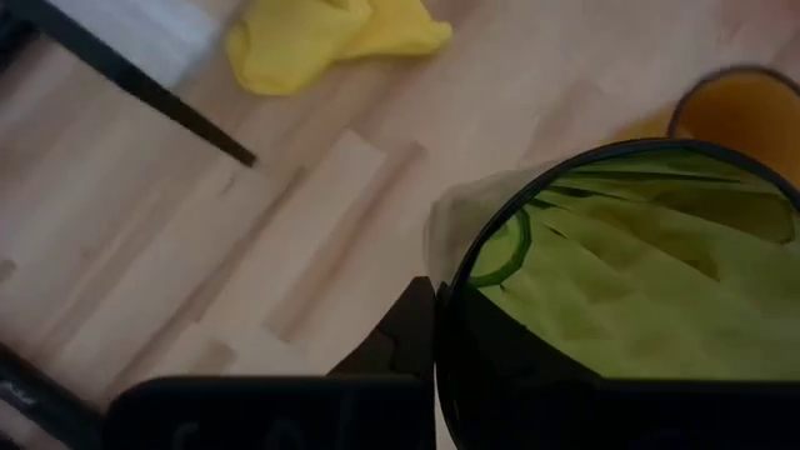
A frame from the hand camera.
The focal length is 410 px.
Viewed through the wrist-mounted camera, the yellow cloth @ column 295, row 35 is displaced vertically from the gripper's boresight by 9.0 cm up.
Measured from the camera, the yellow cloth @ column 295, row 35 is 31.2 cm away.
The yellow cloth @ column 295, row 35 lies to the gripper's left.
